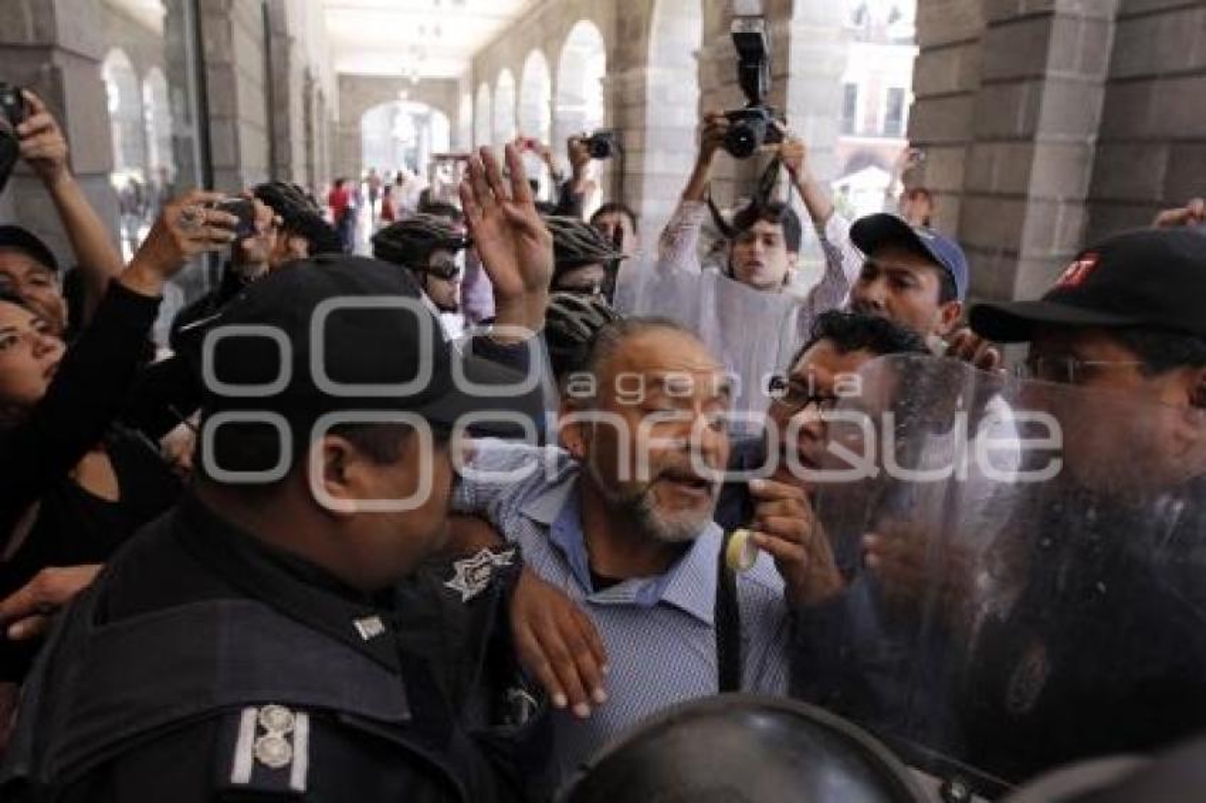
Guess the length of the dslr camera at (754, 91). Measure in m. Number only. 0.37
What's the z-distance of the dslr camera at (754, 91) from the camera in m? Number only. 3.06
